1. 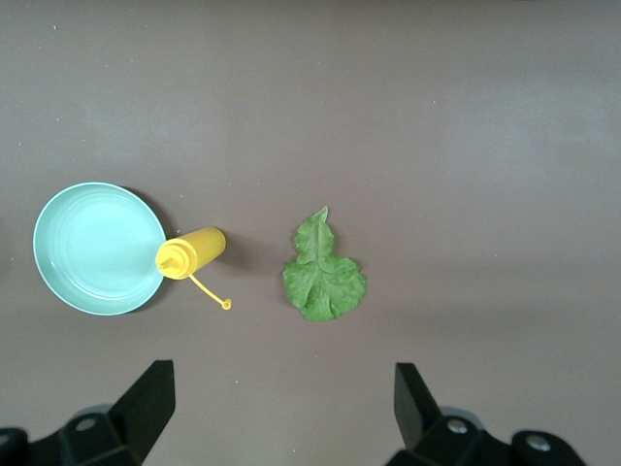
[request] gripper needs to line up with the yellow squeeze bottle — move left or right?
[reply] Left.
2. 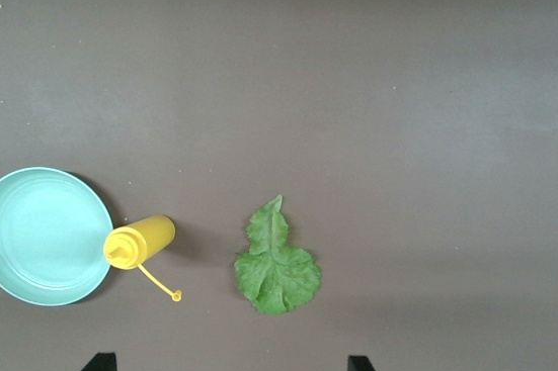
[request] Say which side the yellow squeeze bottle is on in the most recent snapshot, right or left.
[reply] Left.
